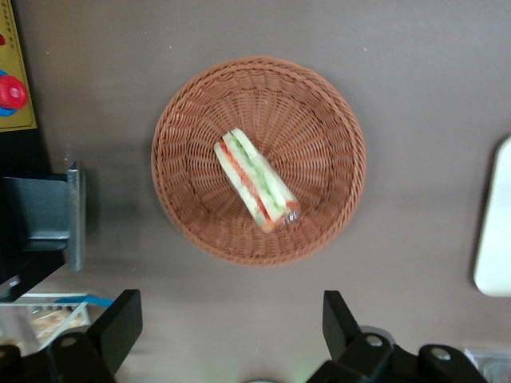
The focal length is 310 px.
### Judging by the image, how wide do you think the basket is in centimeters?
Something like 29.1 cm.

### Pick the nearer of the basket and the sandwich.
The sandwich is closest.

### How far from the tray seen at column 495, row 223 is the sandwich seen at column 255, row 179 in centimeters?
The distance is about 38.4 cm.

